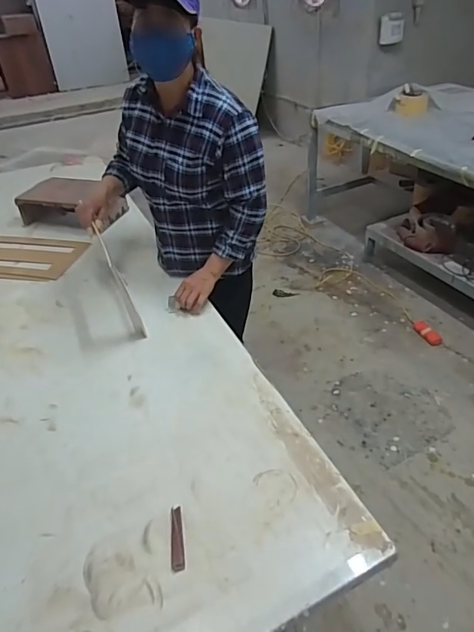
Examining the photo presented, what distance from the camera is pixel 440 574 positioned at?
4.880 ft

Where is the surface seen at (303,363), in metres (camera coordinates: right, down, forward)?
(0.327, 0.225, 2.272)

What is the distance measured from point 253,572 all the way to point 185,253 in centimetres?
92.5

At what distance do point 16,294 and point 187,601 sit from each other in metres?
1.132

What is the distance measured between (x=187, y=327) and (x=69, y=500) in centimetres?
54.0

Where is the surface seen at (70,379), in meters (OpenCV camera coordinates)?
(-0.414, 0.155, 1.174)

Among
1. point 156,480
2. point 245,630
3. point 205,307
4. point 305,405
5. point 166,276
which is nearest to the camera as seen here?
point 245,630

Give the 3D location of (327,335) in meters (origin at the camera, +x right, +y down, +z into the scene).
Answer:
(0.479, 0.097, 2.428)

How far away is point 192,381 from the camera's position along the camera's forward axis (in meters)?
1.130

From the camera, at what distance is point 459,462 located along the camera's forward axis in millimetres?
1793

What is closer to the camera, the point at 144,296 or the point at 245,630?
the point at 245,630

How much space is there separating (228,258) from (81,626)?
948 mm

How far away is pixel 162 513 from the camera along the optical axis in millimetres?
875

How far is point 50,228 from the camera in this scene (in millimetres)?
1870

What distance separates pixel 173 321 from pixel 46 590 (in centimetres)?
70.2

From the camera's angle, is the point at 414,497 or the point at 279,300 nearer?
the point at 414,497

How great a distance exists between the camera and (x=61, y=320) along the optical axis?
1380mm

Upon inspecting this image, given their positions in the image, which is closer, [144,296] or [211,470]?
[211,470]

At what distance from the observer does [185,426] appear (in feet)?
3.361

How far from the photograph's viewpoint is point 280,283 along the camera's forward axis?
9.439ft

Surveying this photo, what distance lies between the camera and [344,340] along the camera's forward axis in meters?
2.385

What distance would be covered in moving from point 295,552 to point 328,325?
1762 mm

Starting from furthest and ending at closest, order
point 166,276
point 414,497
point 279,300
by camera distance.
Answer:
point 279,300
point 414,497
point 166,276
